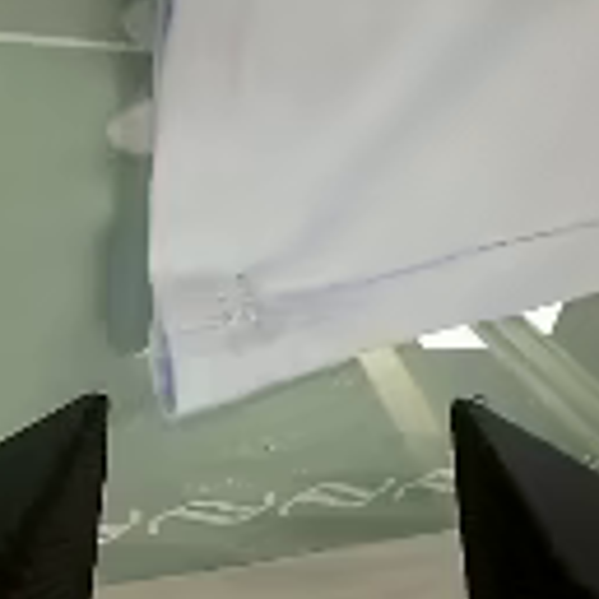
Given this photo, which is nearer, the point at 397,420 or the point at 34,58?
the point at 34,58

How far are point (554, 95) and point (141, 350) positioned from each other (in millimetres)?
109

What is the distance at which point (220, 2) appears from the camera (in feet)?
0.665

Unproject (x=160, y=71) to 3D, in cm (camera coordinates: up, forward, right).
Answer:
(4.2, 20.4, -2.6)

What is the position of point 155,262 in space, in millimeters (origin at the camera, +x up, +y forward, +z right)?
(7, 223, -29)

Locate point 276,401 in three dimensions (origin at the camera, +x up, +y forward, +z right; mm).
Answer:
(-24, 266, -6)

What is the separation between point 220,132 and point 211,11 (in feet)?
0.080

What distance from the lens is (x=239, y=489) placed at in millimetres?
277

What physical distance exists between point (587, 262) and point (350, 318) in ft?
0.228

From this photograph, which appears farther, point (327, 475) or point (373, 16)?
point (327, 475)

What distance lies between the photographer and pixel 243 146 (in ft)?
0.722

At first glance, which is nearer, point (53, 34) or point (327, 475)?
point (53, 34)

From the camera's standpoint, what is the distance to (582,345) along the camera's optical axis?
304 mm

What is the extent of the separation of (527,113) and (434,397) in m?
0.080

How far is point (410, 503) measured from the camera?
0.312m

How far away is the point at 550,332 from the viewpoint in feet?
0.974

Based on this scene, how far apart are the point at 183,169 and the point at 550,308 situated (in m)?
0.120

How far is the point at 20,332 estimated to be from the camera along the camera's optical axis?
0.222m

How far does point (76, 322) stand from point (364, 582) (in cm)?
13.7

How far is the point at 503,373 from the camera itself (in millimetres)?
298

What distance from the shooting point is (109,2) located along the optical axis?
193mm
